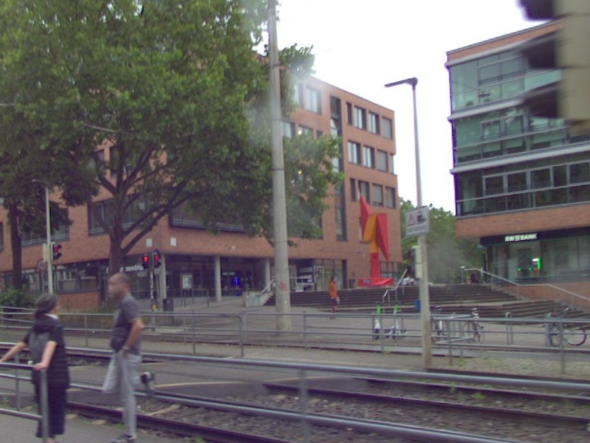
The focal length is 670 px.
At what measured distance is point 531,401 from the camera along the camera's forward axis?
35.0 ft

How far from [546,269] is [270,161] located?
2831 cm

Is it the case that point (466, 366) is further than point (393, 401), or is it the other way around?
point (466, 366)

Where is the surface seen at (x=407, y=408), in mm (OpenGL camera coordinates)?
(1589, -2637, -10083)

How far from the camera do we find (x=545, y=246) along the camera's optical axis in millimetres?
43800

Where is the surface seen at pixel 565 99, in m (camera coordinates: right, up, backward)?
(1.35, 0.59, -3.93)

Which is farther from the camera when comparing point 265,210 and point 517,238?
point 517,238

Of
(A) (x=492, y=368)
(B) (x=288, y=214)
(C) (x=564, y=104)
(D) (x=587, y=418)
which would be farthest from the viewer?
(B) (x=288, y=214)

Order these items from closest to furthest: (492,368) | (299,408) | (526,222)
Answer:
(299,408) < (492,368) < (526,222)

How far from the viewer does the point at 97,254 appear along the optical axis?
1686 inches

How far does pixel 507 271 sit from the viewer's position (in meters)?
44.9

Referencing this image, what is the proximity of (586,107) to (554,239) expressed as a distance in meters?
41.5

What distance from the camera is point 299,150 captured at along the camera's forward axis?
27.3 m

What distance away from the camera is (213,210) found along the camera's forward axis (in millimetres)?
31838

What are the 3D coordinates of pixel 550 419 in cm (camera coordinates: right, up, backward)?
(312, -244, -908)

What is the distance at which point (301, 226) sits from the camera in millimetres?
28262

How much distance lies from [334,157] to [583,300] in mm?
21729

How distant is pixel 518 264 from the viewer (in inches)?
1764

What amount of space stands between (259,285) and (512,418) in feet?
138

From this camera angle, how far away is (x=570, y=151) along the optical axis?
41579 millimetres

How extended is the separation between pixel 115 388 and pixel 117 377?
0.53 ft

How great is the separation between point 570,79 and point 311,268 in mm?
50822

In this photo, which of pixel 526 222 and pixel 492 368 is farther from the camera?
pixel 526 222
